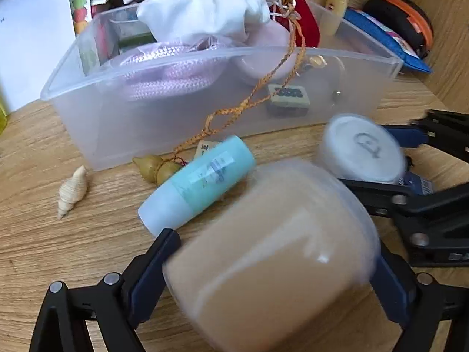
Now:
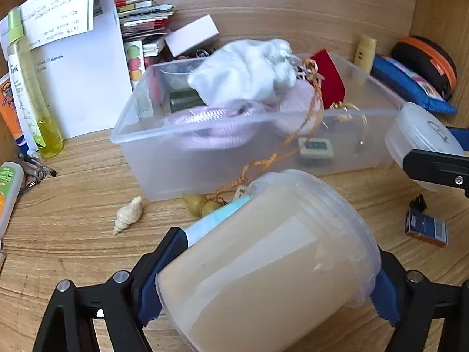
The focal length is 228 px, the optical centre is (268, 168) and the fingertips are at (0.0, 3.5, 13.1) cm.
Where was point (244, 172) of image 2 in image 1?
[208, 123]
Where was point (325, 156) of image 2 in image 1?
[301, 104]
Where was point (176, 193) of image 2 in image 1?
[126, 157]
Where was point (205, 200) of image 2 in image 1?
[160, 162]
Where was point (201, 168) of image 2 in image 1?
[156, 123]
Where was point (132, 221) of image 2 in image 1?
[76, 199]
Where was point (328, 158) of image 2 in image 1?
[303, 106]
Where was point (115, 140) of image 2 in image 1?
[49, 93]
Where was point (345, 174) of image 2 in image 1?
[322, 125]
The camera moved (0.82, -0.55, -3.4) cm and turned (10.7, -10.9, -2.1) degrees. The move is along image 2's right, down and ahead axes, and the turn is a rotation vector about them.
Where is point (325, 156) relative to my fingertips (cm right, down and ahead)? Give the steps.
Same point in image 1: (301, 104)
Lens distortion: small
Without the rotation = (301, 104) rotated by (-10.7, 10.9, 2.1) degrees = (347, 148)
Parallax in x = 347 − 325 = 22 px
Pixels from centre = 347 − 268 = 79 px
Depth = (focal length × move right − pixels from centre × move ahead) ÷ parallax = (228 × 0.82 − 79 × (-3.4)) ÷ 22 = (186.96 − (-268.6)) ÷ 22 = 455.56 ÷ 22 = 20.7 cm
Right of the camera = (x − centre x) × depth ÷ focal length = (325 − 268) × 20.7 ÷ 228 = 5.2 cm
Down from the camera = (y − centre y) × depth ÷ focal length = (156 − 168) × 20.7 ÷ 228 = -1.1 cm
From the fingertips = (right, down, depth) − fingertips = (5.2, -1.1, 20.7) − (0.0, 3.5, 13.1) = (5.2, -4.6, 7.6) cm
Would the fingertips close on that exact spot? no
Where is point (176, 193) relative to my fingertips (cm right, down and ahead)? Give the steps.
Same point in image 1: (126, 157)
Lens distortion: too large to triangulate
Depth by eye ≈ 18.2 cm
Right of the camera ≈ -7.9 cm
Down from the camera ≈ 2.2 cm
From the fingertips = (right, down, depth) − fingertips = (-7.9, 2.2, 18.2) − (0.0, 3.5, 13.1) = (-7.9, -1.3, 5.1) cm
Would the fingertips close on that exact spot? no
